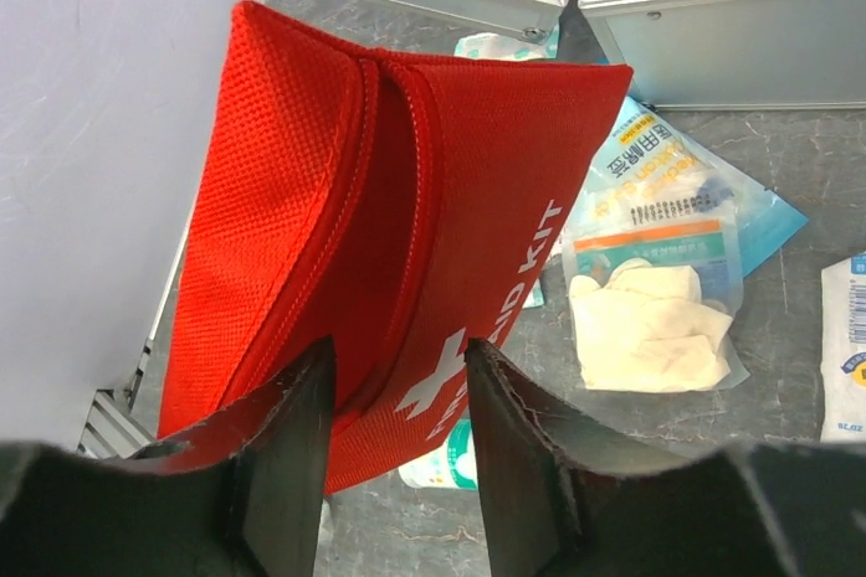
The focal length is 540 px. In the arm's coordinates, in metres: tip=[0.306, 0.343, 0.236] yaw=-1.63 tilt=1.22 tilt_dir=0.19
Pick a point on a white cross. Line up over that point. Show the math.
White cross: pixel (421, 396)
Spot straight below the gripper: (400, 347)
Error right in the image ≈ -0.001 m
Error up in the image ≈ -0.013 m
Image right, in the arm's axes = (cos(yaw), sin(yaw)) = (cos(-1.63), sin(-1.63)) = (-0.059, -0.998)
Image up, in the arm's axes = (-sin(yaw), cos(yaw)) = (0.998, -0.059)
Move = error right × image right + error up × image up = -0.001 × (-0.059, -0.998) + (-0.013) × (0.998, -0.059) = (-0.013, 0.002) m
Goal = tip + move = (0.306, 0.343) + (-0.013, 0.002) = (0.293, 0.345) m
Length of the move = √((-0.013)² + 0.002²) = 0.013 m
Lined up before the move (within 0.02 m)? 0.013 < 0.02, so yes
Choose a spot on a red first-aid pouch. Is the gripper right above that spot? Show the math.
Red first-aid pouch: pixel (395, 168)
Spot straight below the gripper: (400, 347)
Error right in the image ≈ 0.027 m
Error up in the image ≈ 0.029 m
Image right, in the arm's axes = (cos(yaw), sin(yaw)) = (cos(-1.63), sin(-1.63)) = (-0.059, -0.998)
Image up, in the arm's axes = (-sin(yaw), cos(yaw)) = (0.998, -0.059)
Move = error right × image right + error up × image up = 0.027 × (-0.059, -0.998) + 0.029 × (0.998, -0.059) = (0.027, -0.029) m
Goal = tip + move = (0.306, 0.343) + (0.027, -0.029) = (0.333, 0.314) m
Length of the move = √(0.027² + (-0.029)²) = 0.040 m
Lined up (within 0.02 m)? 0.040 ≥ 0.02, so no
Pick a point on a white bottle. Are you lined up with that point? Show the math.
White bottle: pixel (440, 470)
Spot straight below the gripper: (400, 347)
Error right in the image ≈ -0.097 m (measured parallel to the ground, though from here the point appears right of the landing spot)
Error up in the image ≈ -0.049 m
Image right, in the arm's axes = (cos(yaw), sin(yaw)) = (cos(-1.63), sin(-1.63)) = (-0.059, -0.998)
Image up, in the arm's axes = (-sin(yaw), cos(yaw)) = (0.998, -0.059)
Move = error right × image right + error up × image up = -0.097 × (-0.059, -0.998) + (-0.049) × (0.998, -0.059) = (-0.043, 0.100) m
Goal = tip + move = (0.306, 0.343) + (-0.043, 0.100) = (0.263, 0.443) m
Length of the move = √((-0.043)² + 0.100²) = 0.109 m
Lined up (within 0.02 m)? 0.109 ≥ 0.02, so no
